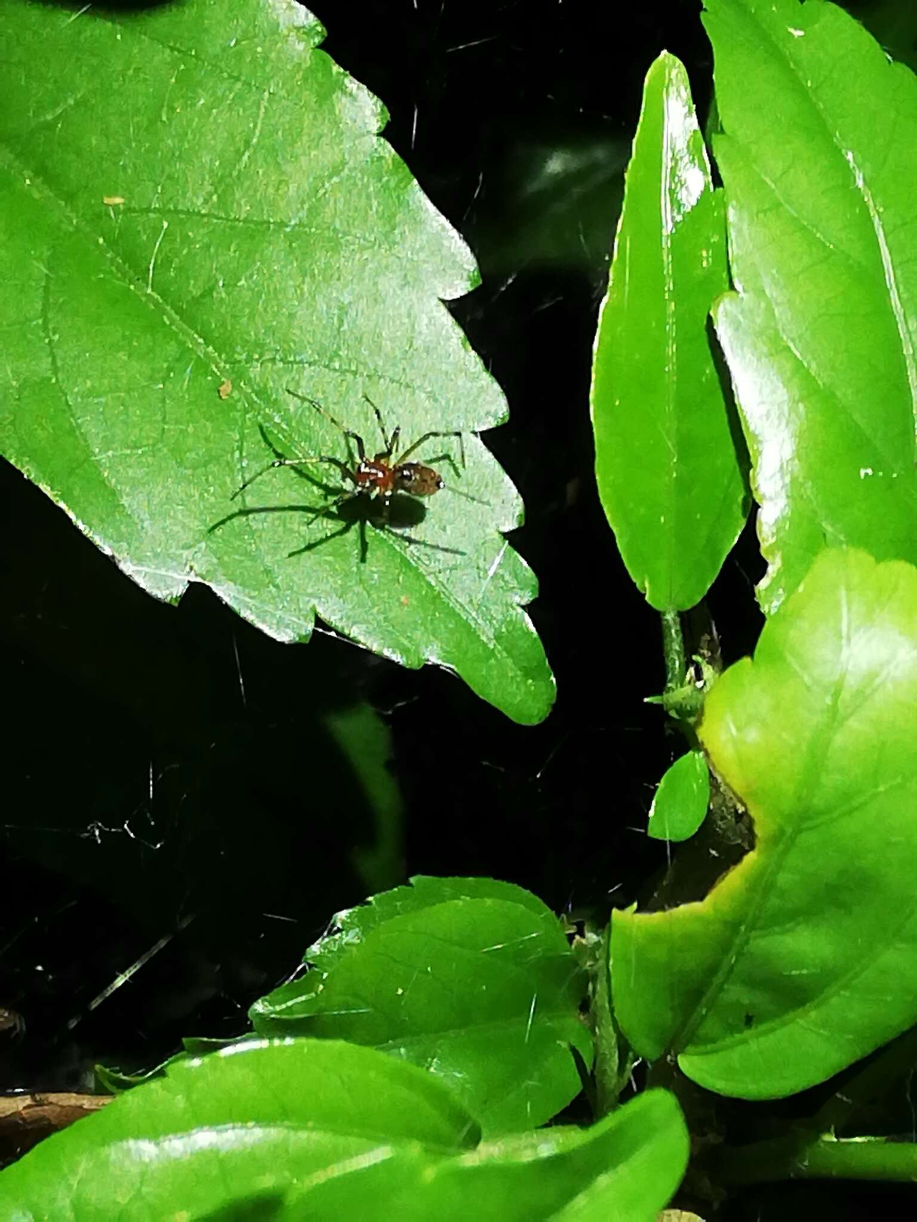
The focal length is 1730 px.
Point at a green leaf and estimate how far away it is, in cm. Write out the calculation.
Pixel: (665, 361)
Opposite edges: (665, 53), (670, 605)
Span in pixels = √((670 − 665)² + (605 − 53)²) = 552 px
Physical span ≈ 3.6 cm
Depth = focal length × physical span ÷ span in pixels = 1730 × 3.6 ÷ 552 = 11.3 cm
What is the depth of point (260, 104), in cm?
11.1
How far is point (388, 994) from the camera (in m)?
0.105
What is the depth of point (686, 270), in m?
0.112
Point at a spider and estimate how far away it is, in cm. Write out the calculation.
Pixel: (365, 475)
Opposite edges: (233, 495), (457, 473)
Span in pixels = √((457 − 233)² + (495 − 473)²) = 225 px
Physical span ≈ 1.6 cm
Depth = focal length × physical span ÷ span in pixels = 1730 × 1.6 ÷ 225 = 12.3 cm
